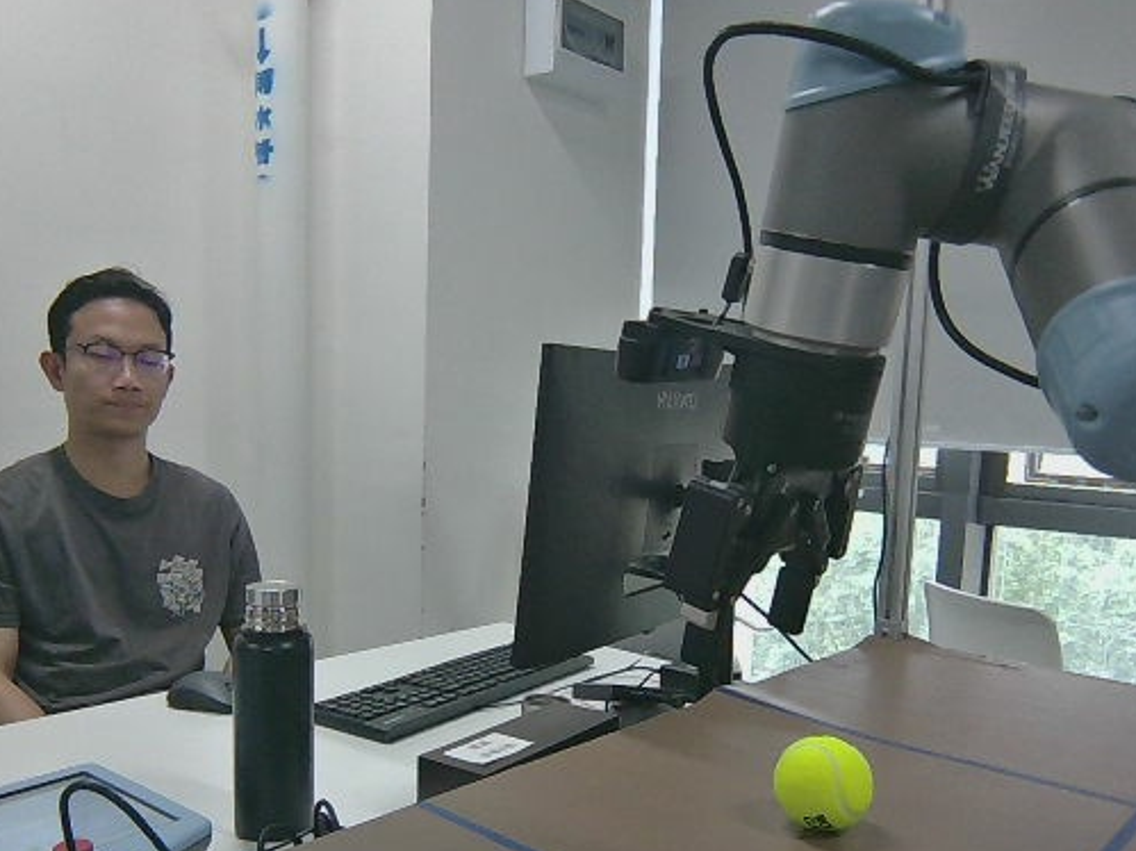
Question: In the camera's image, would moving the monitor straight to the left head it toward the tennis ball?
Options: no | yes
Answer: no

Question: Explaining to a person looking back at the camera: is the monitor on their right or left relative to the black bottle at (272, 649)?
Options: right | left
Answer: left

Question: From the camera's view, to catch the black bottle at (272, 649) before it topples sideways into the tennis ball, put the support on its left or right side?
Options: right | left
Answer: right

